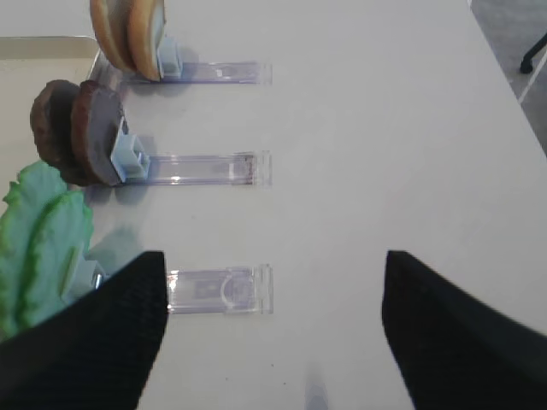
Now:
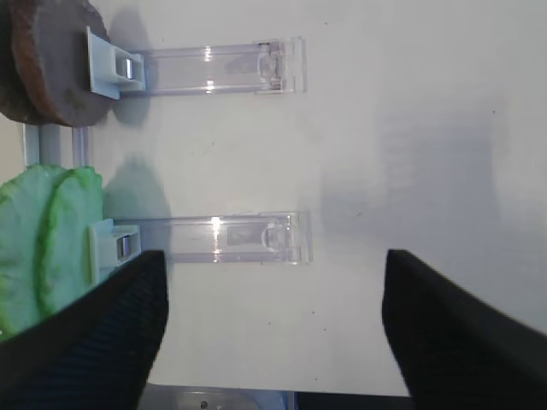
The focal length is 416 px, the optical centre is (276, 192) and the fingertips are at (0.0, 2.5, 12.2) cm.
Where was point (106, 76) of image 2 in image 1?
[124, 152]
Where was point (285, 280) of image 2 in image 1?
[245, 331]
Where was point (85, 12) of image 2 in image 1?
[120, 116]
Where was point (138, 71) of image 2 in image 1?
[145, 164]
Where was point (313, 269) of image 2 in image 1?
[274, 320]
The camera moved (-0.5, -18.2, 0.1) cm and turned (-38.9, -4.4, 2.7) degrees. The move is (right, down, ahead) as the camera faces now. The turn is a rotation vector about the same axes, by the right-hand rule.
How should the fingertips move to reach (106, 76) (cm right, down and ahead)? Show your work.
In image 1: (124, 152)
Lens distortion: small
Corrected for the turn = (124, 152) rotated by (38.9, 4.4, -2.7) degrees = (101, -196)
Shift in y = -196 - 76 = -272 px
Pixels from centre = -196 - 192 = -388 px
Depth = (focal length × move down - pixels from centre × move ahead) / shift = (416 × (-18.2) - (-388) × 0.1) / (-272) = (-7571.2 - (-38.8)) / (-272) = -7532.4 / (-272) = 27.7 cm
Right of the camera ≈ -11.2 cm
Down from the camera ≈ -7.6 cm
From the fingertips = (right, down, depth) - fingertips = (-11.2, -7.6, 27.7) - (0.0, 2.5, 12.2) = (-11.2, -10.1, 15.5) cm
Between the fingers? no
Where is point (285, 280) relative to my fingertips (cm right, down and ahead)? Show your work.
In image 1: (245, 331)
Lens distortion: small
Corrected for the turn = (245, 331) rotated by (38.9, 4.4, -2.7) degrees = (278, 38)
Shift in y = 38 - 280 = -242 px
Pixels from centre = 38 - 192 = -154 px
Depth = (focal length × move down - pixels from centre × move ahead) / shift = (416 × (-18.2) - (-154) × 0.1) / (-242) = (-7571.2 - (-15.4)) / (-242) = -7555.8 / (-242) = 31.2 cm
Right of the camera = (x - centre x) × depth / focal length = (285 - 276) × 31.2 / 416 = 0.7 cm
Down from the camera = (y - centre y) × depth / focal length = (280 - 192) × 31.2 / 416 = 6.6 cm
From the fingertips = (right, down, depth) - fingertips = (0.7, 6.6, 31.2) - (0.0, 2.5, 12.2) = (0.7, 4.1, 19.0) cm
Between the fingers? no
